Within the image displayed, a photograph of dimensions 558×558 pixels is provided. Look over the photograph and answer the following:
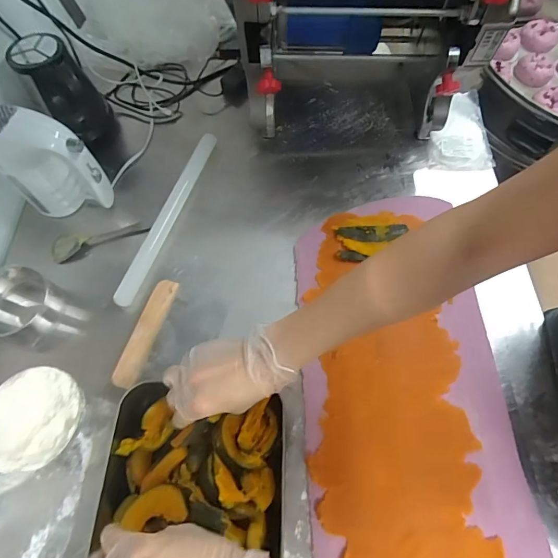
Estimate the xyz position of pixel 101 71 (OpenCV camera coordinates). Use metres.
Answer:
(-0.356, -0.423, 0.769)

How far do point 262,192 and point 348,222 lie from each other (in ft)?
0.541

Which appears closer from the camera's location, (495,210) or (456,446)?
(495,210)

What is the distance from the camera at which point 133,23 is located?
2.191ft

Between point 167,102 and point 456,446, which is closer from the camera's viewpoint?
point 456,446

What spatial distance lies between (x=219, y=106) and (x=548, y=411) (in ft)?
2.403

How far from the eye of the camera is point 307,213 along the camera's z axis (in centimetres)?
63.9

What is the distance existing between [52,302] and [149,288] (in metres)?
0.136

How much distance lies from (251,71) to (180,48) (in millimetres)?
269

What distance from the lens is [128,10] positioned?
64.8 cm

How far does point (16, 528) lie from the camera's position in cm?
49.1

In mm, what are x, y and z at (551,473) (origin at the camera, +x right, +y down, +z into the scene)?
(332, 231, 489)

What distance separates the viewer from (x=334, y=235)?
1.992 ft

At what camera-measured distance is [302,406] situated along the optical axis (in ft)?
1.733

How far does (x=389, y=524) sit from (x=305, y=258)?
1.137 ft

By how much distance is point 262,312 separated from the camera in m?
0.587

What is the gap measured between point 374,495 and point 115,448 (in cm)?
30.4

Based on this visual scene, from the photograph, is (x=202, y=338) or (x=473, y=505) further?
(x=202, y=338)

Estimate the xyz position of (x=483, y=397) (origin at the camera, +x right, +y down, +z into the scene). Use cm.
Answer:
(27.0, 15.2, 52.3)

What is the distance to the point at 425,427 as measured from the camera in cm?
51.1

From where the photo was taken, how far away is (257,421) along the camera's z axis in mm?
494

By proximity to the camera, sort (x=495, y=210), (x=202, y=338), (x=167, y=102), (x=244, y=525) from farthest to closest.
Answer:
(x=167, y=102), (x=202, y=338), (x=244, y=525), (x=495, y=210)

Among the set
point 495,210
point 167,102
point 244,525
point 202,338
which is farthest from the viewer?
point 167,102
